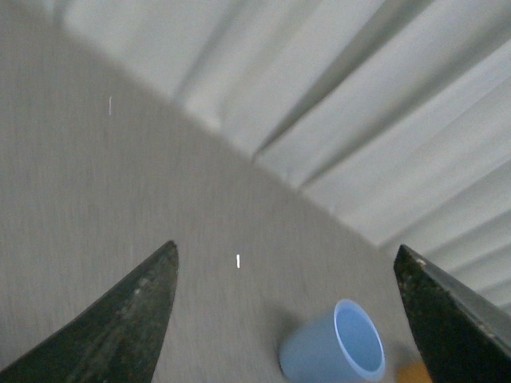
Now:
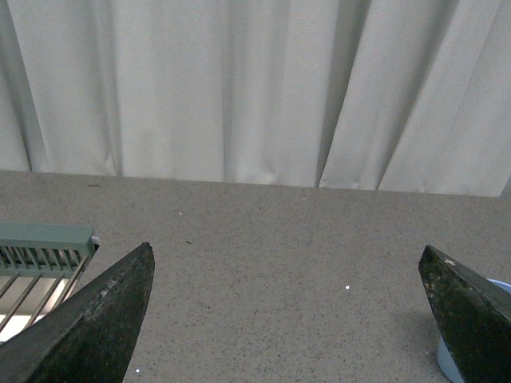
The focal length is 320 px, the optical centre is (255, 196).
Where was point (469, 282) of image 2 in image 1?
on the gripper
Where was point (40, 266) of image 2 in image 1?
out of view
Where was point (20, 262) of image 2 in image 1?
out of view
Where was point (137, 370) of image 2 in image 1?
hidden
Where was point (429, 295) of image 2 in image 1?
on the gripper
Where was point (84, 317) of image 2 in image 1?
on the gripper
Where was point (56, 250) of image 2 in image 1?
out of view
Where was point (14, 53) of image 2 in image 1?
out of view
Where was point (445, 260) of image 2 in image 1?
on the gripper
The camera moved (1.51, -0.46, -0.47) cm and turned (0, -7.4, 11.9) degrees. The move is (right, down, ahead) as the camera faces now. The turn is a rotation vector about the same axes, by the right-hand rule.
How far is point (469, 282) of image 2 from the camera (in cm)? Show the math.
Match in image 1: it moves with the camera, so can't triangulate
Estimated depth ≈ 7.9 cm
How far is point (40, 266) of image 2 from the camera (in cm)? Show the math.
Match in image 1: out of view, so can't triangulate
Estimated depth ≈ 48.3 cm
